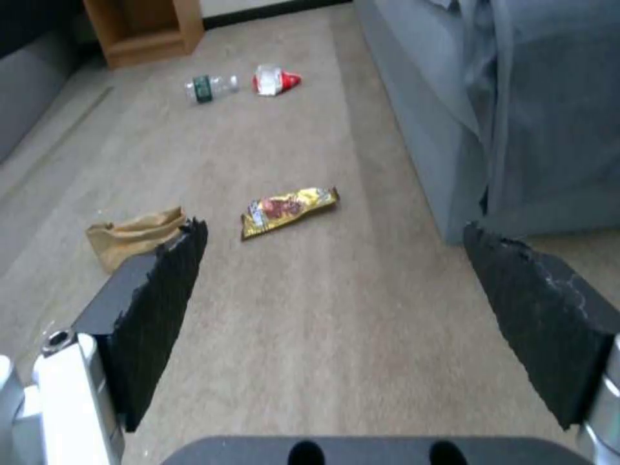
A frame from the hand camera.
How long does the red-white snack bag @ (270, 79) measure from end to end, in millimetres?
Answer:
162 millimetres.
